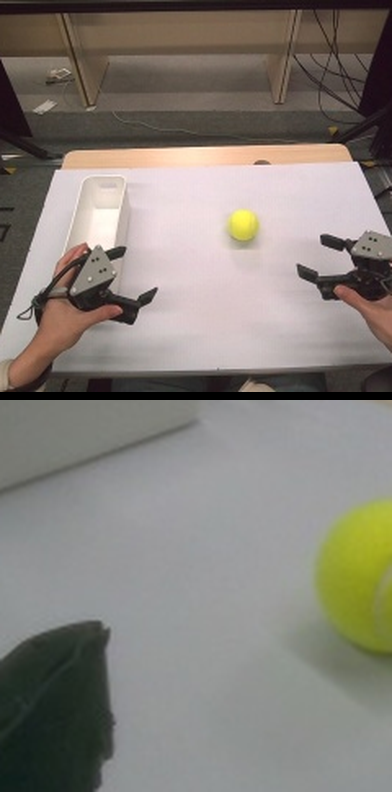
Camera-to-spot at (274, 459) range? Use a full sentence.
From the lens, the spot at (274, 459) is about 44.6 centimetres away.
Depth to the spot at (100, 613), please. Use a full sentence.
From the viewpoint of this photo, the spot at (100, 613) is 33.2 centimetres away.
Give me the range from the camera to the yellow tennis ball at (390, 575). Use a full sentence.
The range from the camera to the yellow tennis ball at (390, 575) is 24.6 centimetres.
Give the depth of the spot at (236, 433) relative to the camera. Use a full sentence.
From the lens, the spot at (236, 433) is about 48.4 centimetres away.
Work out how far the yellow tennis ball at (390, 575) is from the spot at (100, 613). Use a full sentence.
The distance of the yellow tennis ball at (390, 575) from the spot at (100, 613) is about 15.3 centimetres.
i need the depth for the spot at (265, 755)
Use a full sentence.
Along the camera's viewing axis, the spot at (265, 755) is 25.1 centimetres out.
